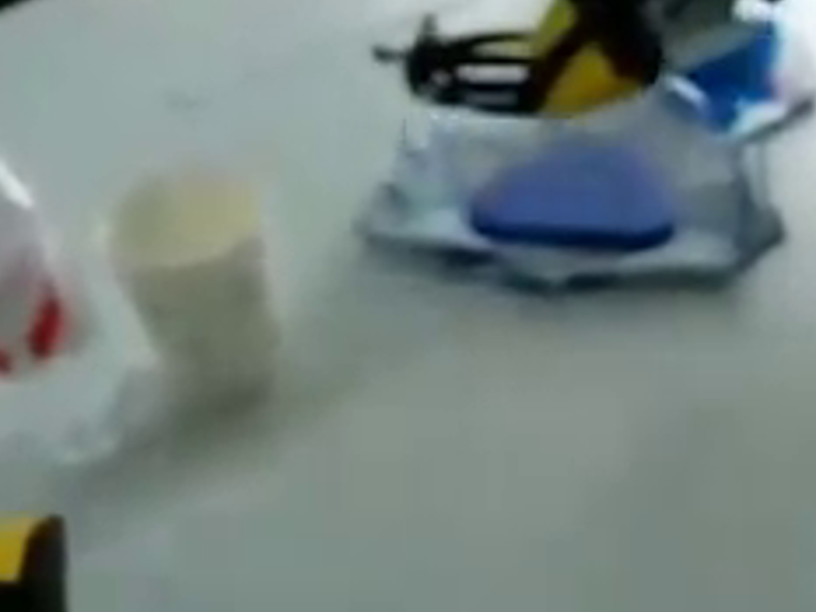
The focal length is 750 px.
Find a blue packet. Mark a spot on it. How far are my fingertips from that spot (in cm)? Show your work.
Where the fingertips would meet: at (420, 503), depth ≈ 12.4 cm
Blue packet: at (590, 197), depth ≈ 38.8 cm
Ahead = object depth - fingertip depth = 38.8 - 12.4 = 26.4 cm
Right of the fingertips ≈ 8.4 cm
Down from the fingertips ≈ -6.1 cm
Distance = √(ahead² + right² + down²) = √(26.4² + 8.4² + (-6.1)²) = 28.4 cm
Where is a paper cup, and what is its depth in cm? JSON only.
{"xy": [201, 271], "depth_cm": 26.3}
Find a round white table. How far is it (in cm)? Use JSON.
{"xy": [513, 515], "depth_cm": 25.4}
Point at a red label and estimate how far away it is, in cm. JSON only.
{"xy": [15, 326], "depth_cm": 23.9}
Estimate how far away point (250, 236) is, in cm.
27.9
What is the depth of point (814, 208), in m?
0.38
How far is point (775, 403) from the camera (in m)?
0.28
